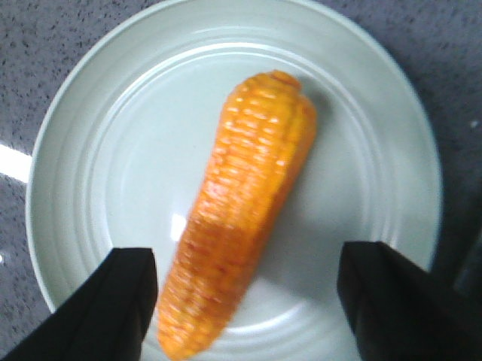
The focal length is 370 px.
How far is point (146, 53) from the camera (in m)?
0.20
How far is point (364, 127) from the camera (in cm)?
16.7
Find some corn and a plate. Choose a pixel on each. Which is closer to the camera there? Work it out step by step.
Corn: pixel (266, 128), depth ≈ 14.5 cm
Plate: pixel (123, 146), depth ≈ 20.5 cm
Depths: 14.5 < 20.5
Answer: corn
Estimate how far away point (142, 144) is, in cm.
20.3
